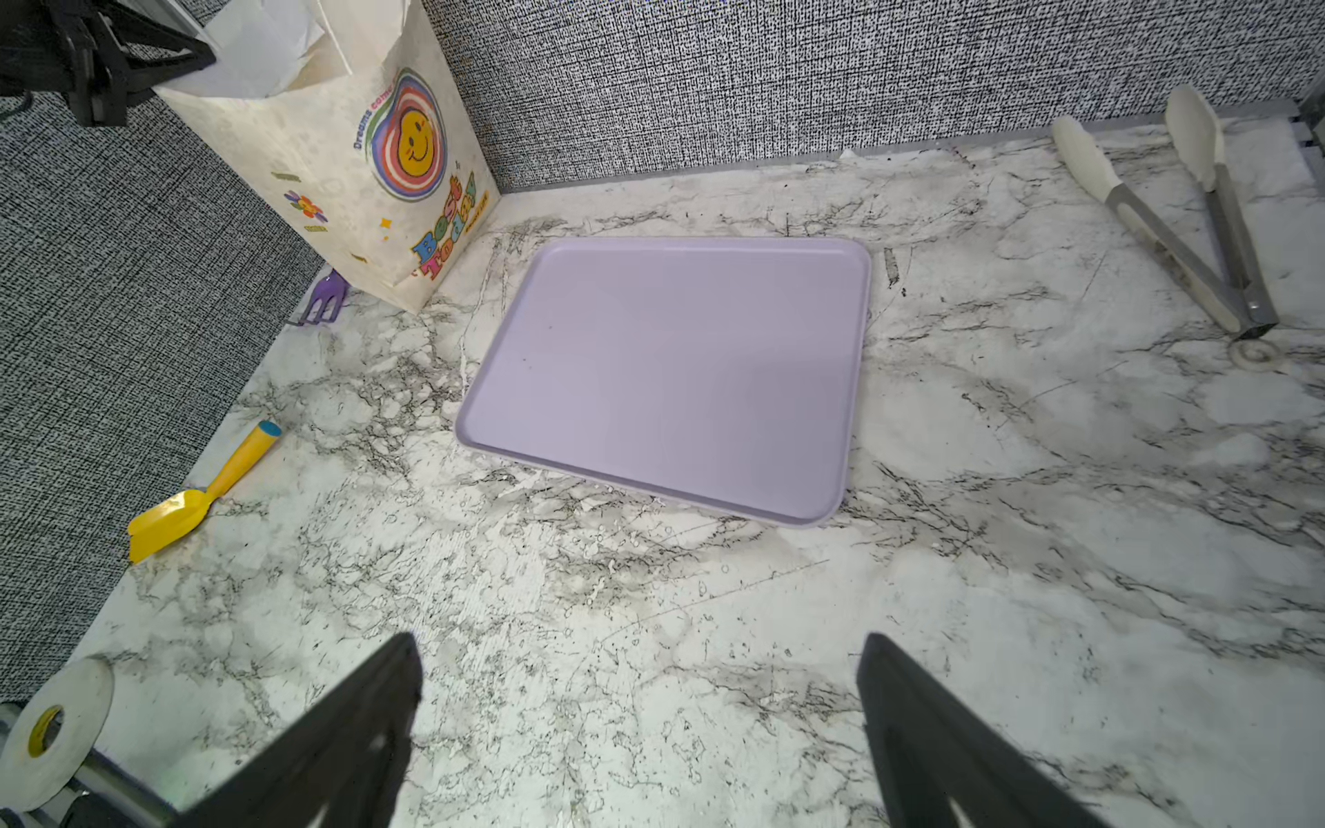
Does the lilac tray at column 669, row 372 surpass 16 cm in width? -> yes
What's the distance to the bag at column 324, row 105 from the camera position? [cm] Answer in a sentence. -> The camera is separated from the bag at column 324, row 105 by 43.0 cm.
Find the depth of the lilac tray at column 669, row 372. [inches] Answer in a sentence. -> In camera coordinates, the lilac tray at column 669, row 372 has a depth of 17.7 in.
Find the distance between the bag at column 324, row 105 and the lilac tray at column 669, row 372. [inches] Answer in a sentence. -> The actual distance between the bag at column 324, row 105 and the lilac tray at column 669, row 372 is close to 15.6 in.
